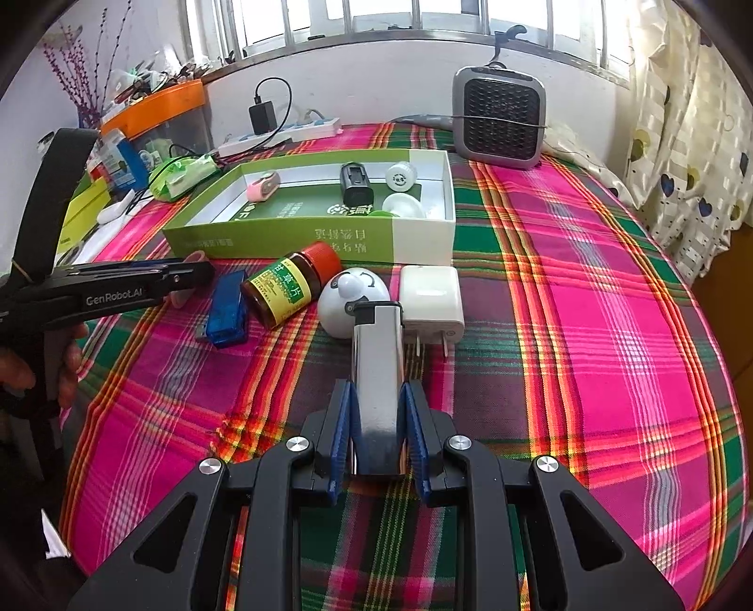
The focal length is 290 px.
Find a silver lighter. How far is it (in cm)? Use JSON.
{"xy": [377, 450], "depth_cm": 10.2}
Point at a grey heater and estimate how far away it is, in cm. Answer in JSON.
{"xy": [490, 92], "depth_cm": 23.9}
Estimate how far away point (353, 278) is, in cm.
14.9
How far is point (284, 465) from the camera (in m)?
0.068
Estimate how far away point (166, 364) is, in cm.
14.7
